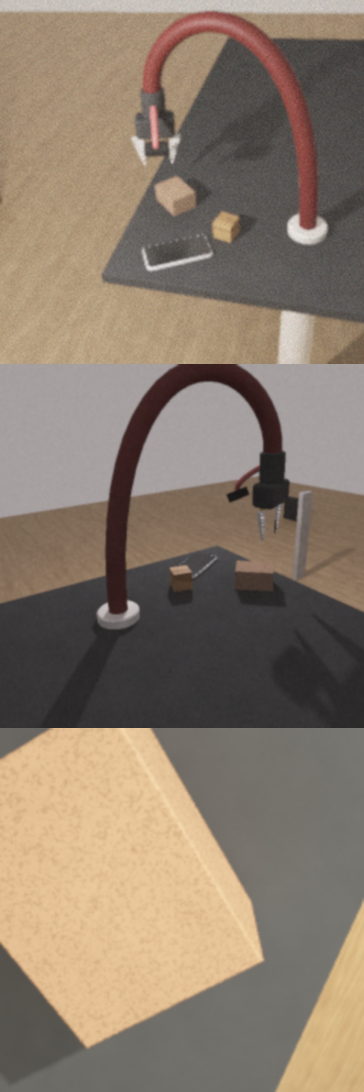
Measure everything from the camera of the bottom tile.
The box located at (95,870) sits sixteen centimetres from the camera.
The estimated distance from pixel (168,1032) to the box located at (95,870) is eleven centimetres.
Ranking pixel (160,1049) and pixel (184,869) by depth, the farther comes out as pixel (160,1049).
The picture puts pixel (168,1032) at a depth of twenty-five centimetres.
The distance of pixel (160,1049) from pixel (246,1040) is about four centimetres.
